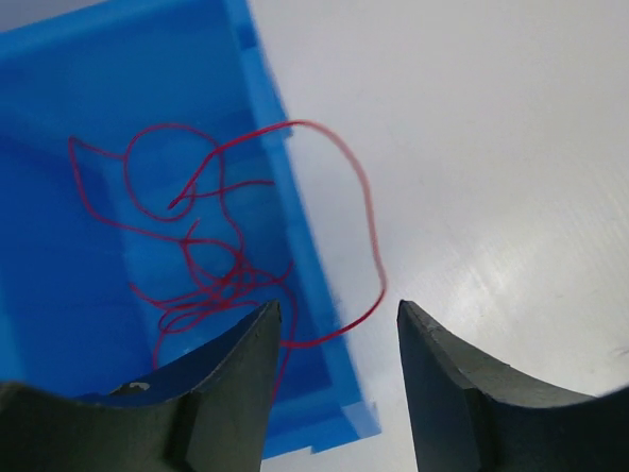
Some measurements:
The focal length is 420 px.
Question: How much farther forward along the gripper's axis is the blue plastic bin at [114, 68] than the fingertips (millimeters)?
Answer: 131 millimeters

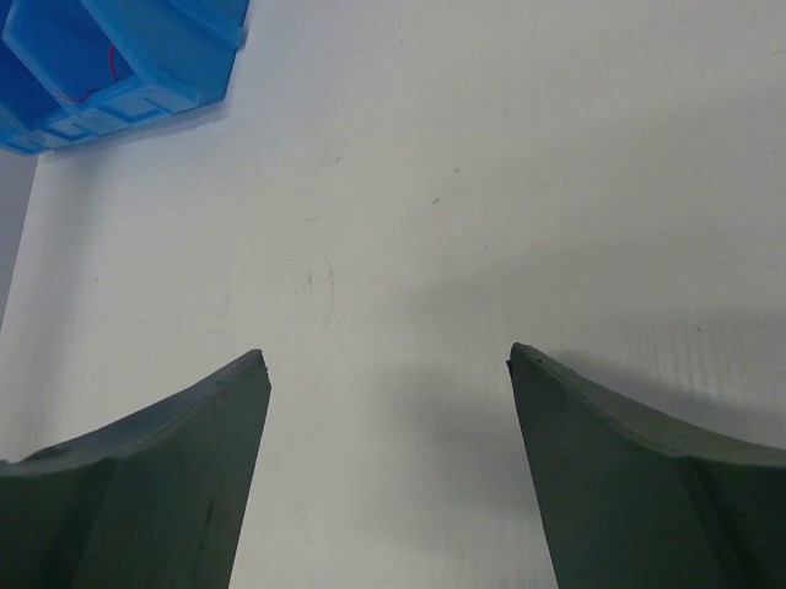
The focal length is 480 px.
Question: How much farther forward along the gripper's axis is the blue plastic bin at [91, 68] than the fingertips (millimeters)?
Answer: 330 millimeters

